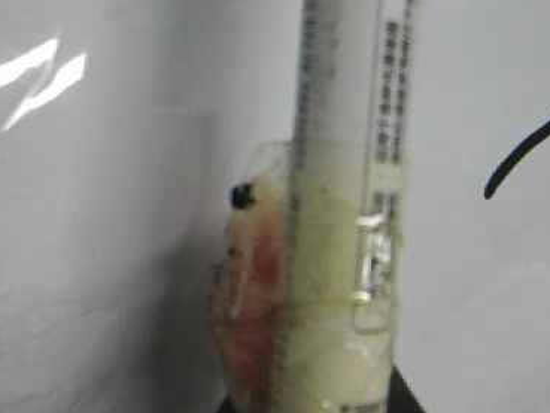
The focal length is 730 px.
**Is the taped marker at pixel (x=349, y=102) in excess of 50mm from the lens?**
Yes

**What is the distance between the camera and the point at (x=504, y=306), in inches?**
7in

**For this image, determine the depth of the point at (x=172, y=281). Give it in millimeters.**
131mm

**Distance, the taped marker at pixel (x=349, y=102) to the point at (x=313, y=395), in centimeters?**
4cm

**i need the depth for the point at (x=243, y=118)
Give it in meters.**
0.13m

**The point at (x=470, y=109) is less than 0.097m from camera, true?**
No

